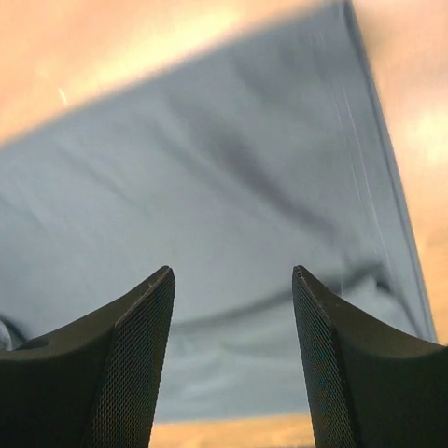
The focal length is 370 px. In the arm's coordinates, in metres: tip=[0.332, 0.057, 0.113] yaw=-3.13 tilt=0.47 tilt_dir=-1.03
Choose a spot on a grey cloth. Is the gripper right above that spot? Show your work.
Grey cloth: pixel (242, 167)
Going straight down, the gripper lands at: (274, 187)
Error right in the image ≈ -0.022 m
Error up in the image ≈ 0.012 m
Image right, in the arm's axes = (cos(yaw), sin(yaw)) = (cos(-3.13), sin(-3.13)) = (-1.000, -0.012)
Image up, in the arm's axes = (-sin(yaw), cos(yaw)) = (0.012, -1.000)
Move = error right × image right + error up × image up = -0.022 × (-1.000, -0.012) + 0.012 × (0.012, -1.000) = (0.022, -0.012) m
Target = tip + move = (0.332, 0.057) + (0.022, -0.012) = (0.354, 0.045) m
Length of the move = √(0.022² + (-0.012)²) = 0.025 m
Lined up (within 0.02 m)? 0.025 ≥ 0.02, so no
